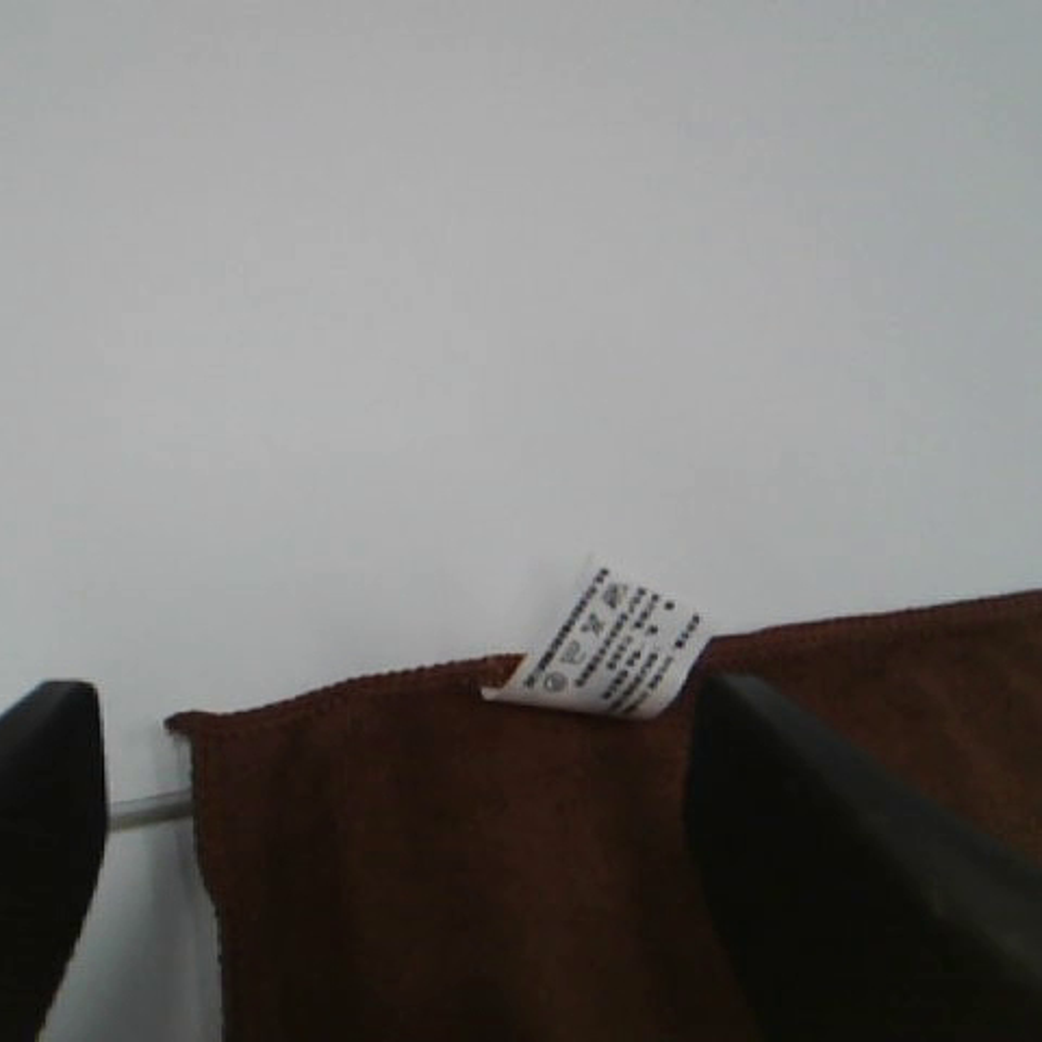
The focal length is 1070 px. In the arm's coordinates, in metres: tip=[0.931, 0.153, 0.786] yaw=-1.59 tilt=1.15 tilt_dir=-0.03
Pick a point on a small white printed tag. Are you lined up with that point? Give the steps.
Small white printed tag: pixel (606, 647)
Where the gripper would land, going straight down: (378, 960)
Offset right in the picture ≈ 0.040 m
Offset up in the picture ≈ 0.049 m
Picture right, in the arm's axes = (cos(yaw), sin(yaw)) = (cos(-1.59), sin(-1.59)) = (-0.019, -1.000)
Picture up, in the arm's axes = (-sin(yaw), cos(yaw)) = (1.000, -0.019)
Move = offset right × picture right + offset up × picture up = 0.040 × (-0.019, -1.000) + 0.049 × (1.000, -0.019) = (0.048, -0.041) m
Goal = tip + move = (0.931, 0.153) + (0.048, -0.041) = (0.979, 0.112) m
Distance to move = √(0.048² + (-0.041)²) = 0.063 m
Lined up (within 0.02 m)? 0.063 ≥ 0.02, so no
